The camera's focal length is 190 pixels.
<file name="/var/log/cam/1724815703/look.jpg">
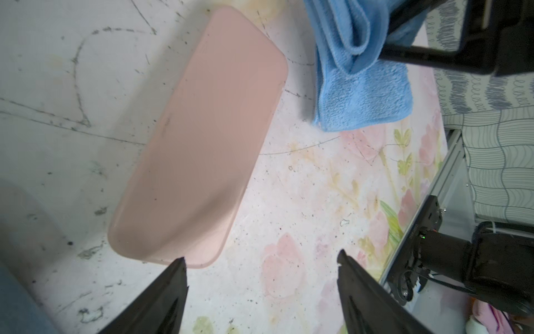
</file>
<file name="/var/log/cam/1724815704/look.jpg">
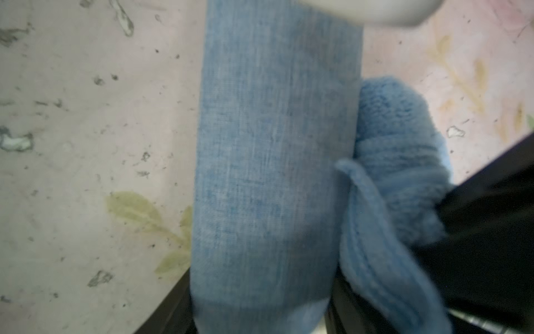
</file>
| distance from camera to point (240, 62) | 2.4 inches |
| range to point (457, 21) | 5.1 inches |
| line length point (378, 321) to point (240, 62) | 3.7 inches |
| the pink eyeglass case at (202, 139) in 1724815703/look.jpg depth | 4.7 inches |
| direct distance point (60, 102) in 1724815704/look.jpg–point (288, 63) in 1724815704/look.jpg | 3.7 inches |
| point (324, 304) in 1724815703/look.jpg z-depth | 9.1 inches |
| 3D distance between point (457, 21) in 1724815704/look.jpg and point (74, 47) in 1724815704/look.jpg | 8.9 inches |
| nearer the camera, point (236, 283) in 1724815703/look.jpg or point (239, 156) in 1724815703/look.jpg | point (239, 156) in 1724815703/look.jpg |
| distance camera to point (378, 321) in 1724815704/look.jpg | 2.5 inches |
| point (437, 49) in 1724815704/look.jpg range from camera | 5.0 inches |
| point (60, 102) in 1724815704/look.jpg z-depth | 3.0 inches |
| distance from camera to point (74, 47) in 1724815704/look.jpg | 3.0 inches |
